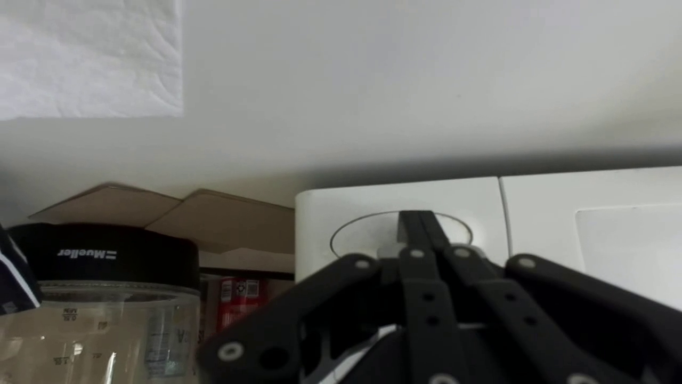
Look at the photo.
How long would a straight line from point (x=154, y=305) to point (x=575, y=242) be?
(A) 0.297 m (B) 0.116 m (C) 0.185 m
A
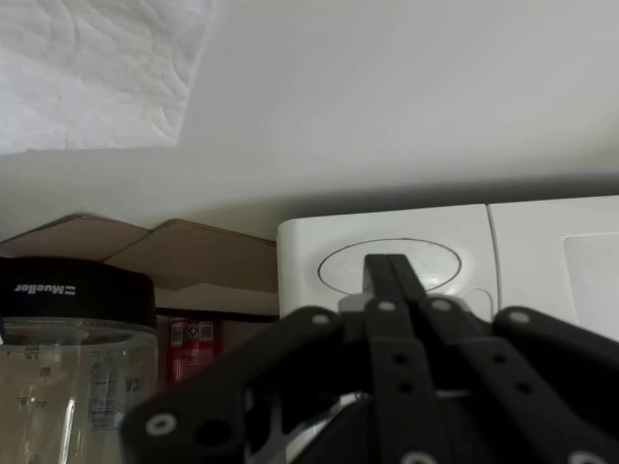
How long would a straight line from point (x=570, y=278) to point (x=222, y=444) be?
(A) 0.021 m (B) 0.090 m (C) 0.188 m (D) 0.043 m
C
